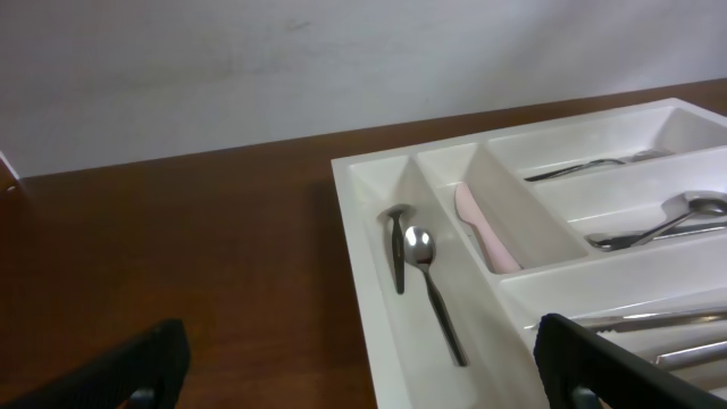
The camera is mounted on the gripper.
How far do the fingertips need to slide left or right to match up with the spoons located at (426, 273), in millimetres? Right 55 millimetres
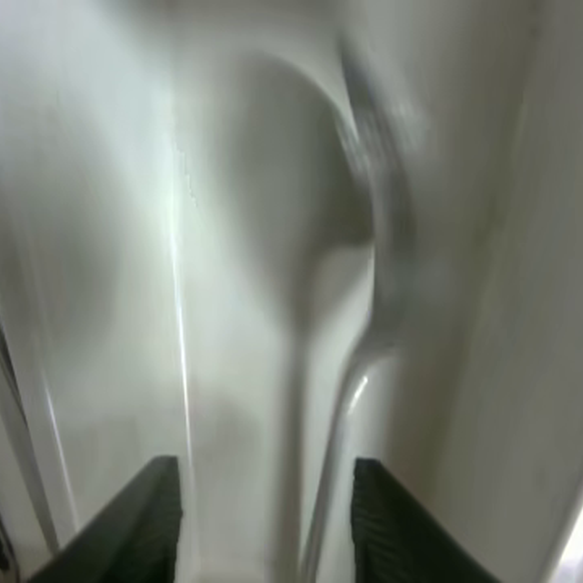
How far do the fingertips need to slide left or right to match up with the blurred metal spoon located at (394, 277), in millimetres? Right 33 millimetres
